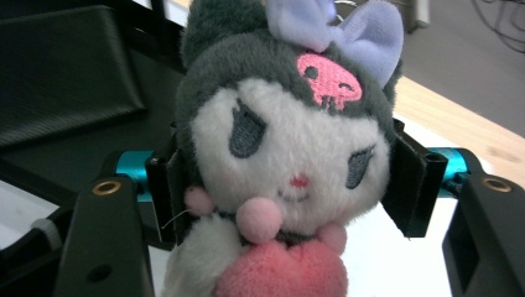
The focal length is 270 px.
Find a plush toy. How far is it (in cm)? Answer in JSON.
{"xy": [285, 95], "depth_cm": 7.4}
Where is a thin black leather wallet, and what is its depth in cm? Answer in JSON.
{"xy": [69, 92], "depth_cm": 18.5}
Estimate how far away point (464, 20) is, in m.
1.381
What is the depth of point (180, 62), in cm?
22.5
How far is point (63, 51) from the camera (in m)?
0.192
